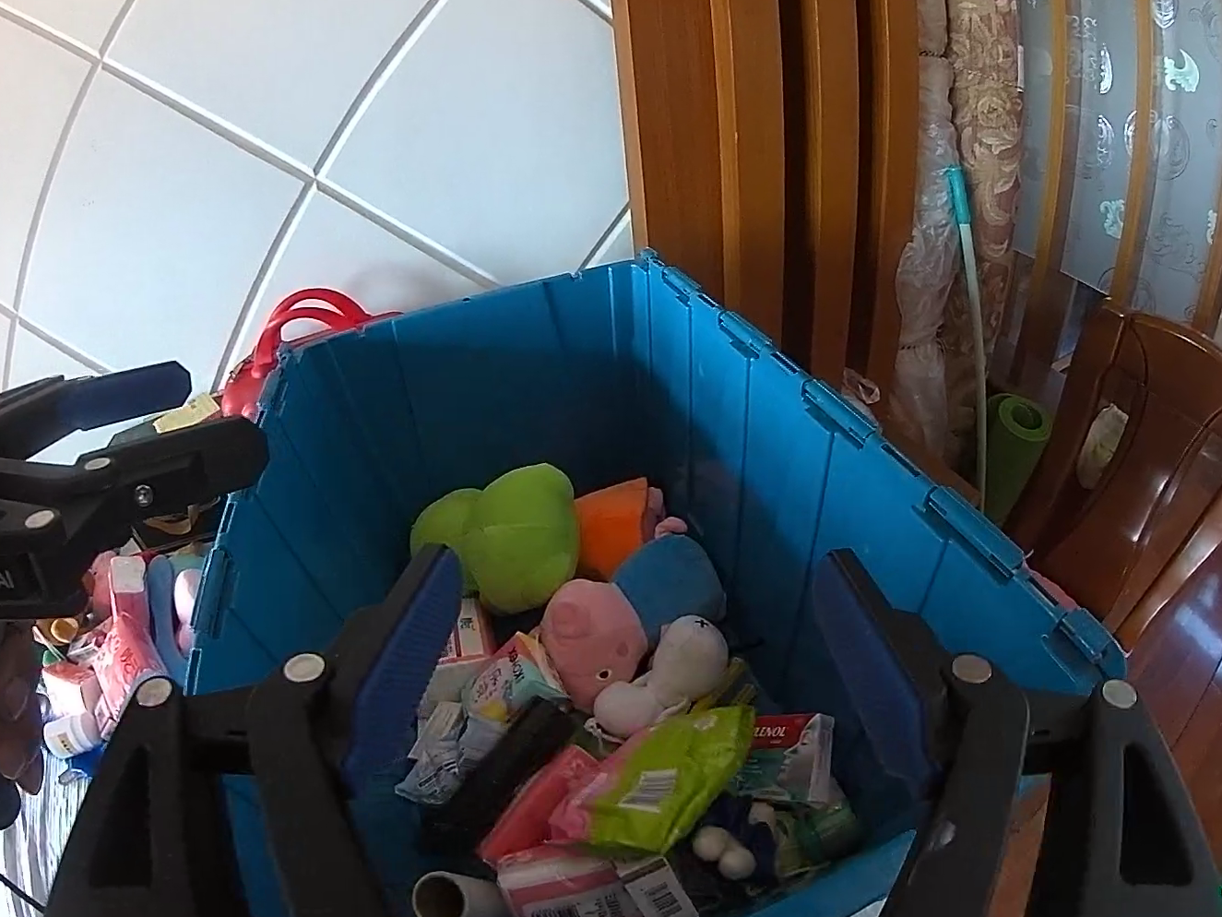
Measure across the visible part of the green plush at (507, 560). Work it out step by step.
Real size ≈ 11.7 cm
Edges: (482, 491), (525, 610)
Apparent size = √((525 − 482)² + (610 − 491)²) = 127 px
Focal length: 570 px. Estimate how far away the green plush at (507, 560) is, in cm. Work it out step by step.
Depth = focal length × real size / apparent size = 570 × 11.7 / 127 = 52.5 cm
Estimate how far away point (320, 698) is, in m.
0.071
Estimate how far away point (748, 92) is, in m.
0.659
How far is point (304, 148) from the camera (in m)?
0.617
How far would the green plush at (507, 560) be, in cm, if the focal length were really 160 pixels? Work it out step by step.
Depth = focal length × real size / apparent size = 160 × 11.7 / 127 = 14.7 cm
